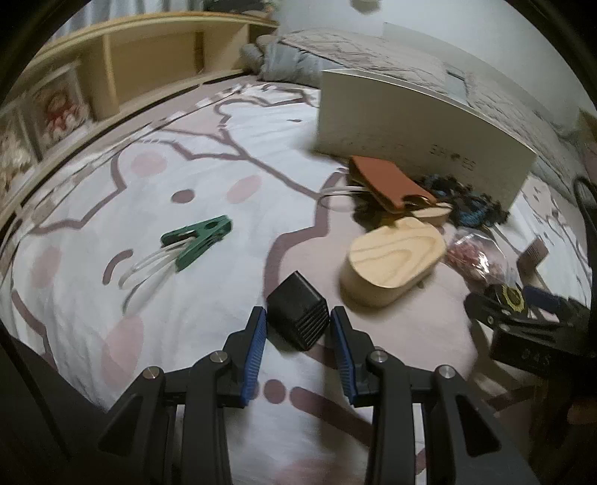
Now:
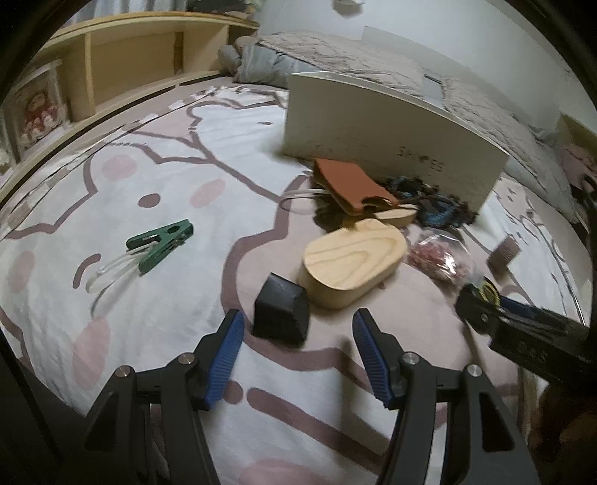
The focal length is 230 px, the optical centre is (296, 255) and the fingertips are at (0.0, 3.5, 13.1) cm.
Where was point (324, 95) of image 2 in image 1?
[356, 92]
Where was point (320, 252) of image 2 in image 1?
[364, 250]
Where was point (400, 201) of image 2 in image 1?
[437, 199]
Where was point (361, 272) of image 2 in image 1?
[404, 270]
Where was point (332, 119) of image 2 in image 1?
[365, 117]
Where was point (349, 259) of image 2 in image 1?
[392, 258]
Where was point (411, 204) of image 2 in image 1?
[446, 203]
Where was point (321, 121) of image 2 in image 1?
[354, 118]
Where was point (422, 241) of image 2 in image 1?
[457, 240]
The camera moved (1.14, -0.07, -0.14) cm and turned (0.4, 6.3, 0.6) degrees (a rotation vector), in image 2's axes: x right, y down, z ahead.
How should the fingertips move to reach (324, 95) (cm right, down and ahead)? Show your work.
Match in image 1: (356, 92)
Lens distortion: too large to triangulate
Depth by eye ≈ 21.5 cm
Right of the camera ≈ 3.2 cm
Down from the camera ≈ -18.3 cm
From the fingertips = (right, down, depth) - fingertips = (3.2, -18.3, 21.5) - (0.0, 3.5, 13.1) = (3.2, -21.8, 8.4) cm
Between the fingers? no
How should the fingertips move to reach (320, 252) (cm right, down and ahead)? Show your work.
Match in image 1: (364, 250)
Lens distortion: too large to triangulate
Depth by eye ≈ 14.0 cm
Right of the camera = (x - centre x) * depth / focal length = (320 - 296) * 14.0 / 230 = 1.5 cm
Down from the camera = (y - centre y) * depth / focal length = (252 - 255) * 14.0 / 230 = -0.2 cm
From the fingertips = (right, down, depth) - fingertips = (1.5, -0.2, 14.0) - (0.0, 3.5, 13.1) = (1.5, -3.7, 0.9) cm
Between the fingers? no
